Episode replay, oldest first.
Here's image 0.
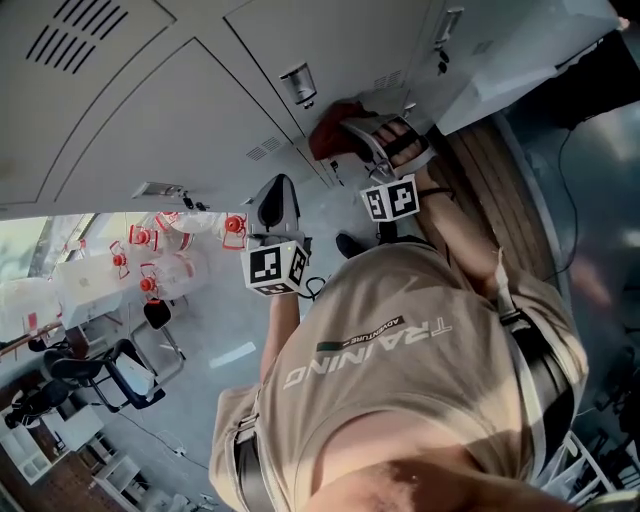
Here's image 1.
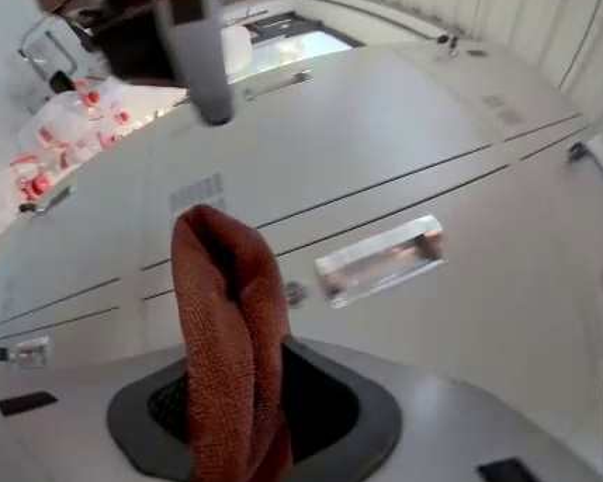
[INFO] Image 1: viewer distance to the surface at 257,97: 27.1 cm
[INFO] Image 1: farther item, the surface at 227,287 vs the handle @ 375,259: the handle @ 375,259
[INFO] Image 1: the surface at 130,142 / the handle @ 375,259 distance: 41.0 cm
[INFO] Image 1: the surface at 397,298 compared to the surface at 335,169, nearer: the surface at 397,298
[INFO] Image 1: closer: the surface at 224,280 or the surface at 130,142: the surface at 224,280
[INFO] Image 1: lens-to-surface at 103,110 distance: 71.3 cm
